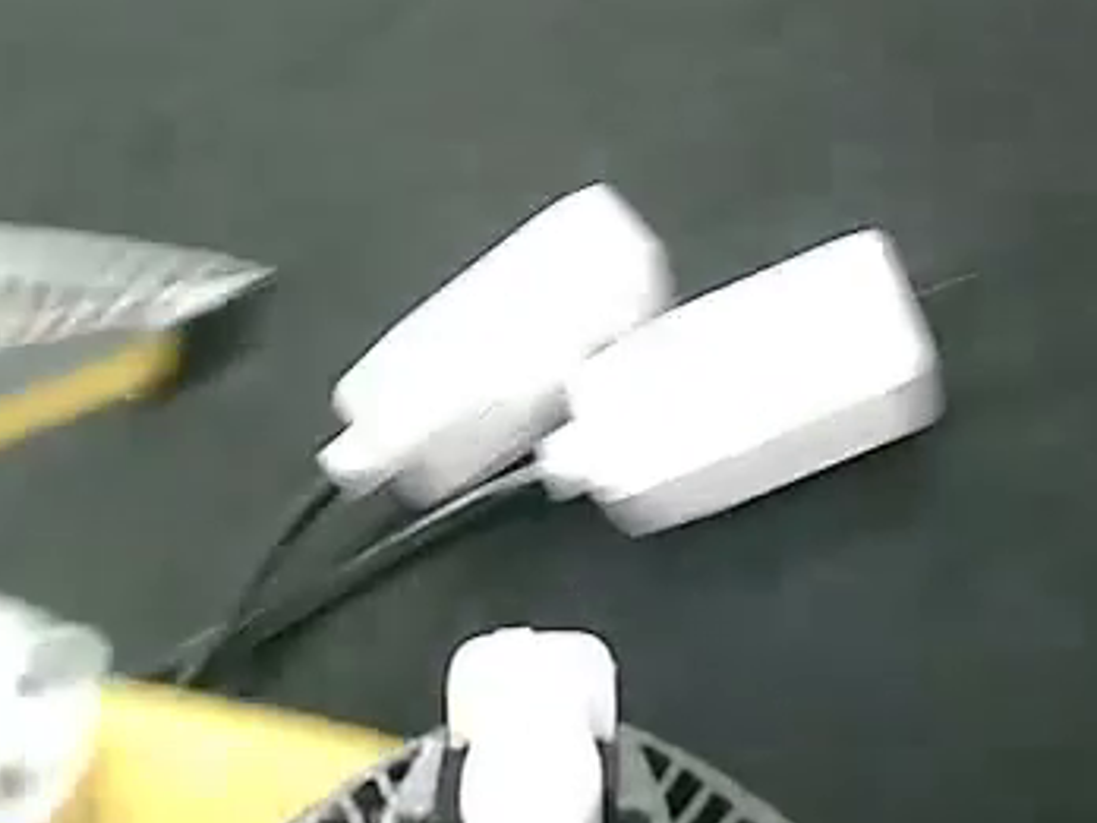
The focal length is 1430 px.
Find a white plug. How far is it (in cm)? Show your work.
Pixel: (528, 704)
Edges: (458, 810), (606, 810)
Apparent size = 606 − 458 = 148 px
Real size ≈ 1.2 cm
Depth = focal length × real size ÷ apparent size = 1430 × 1.2 ÷ 148 = 11.6 cm
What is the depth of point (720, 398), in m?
0.224
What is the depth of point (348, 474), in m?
0.246
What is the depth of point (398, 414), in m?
0.239
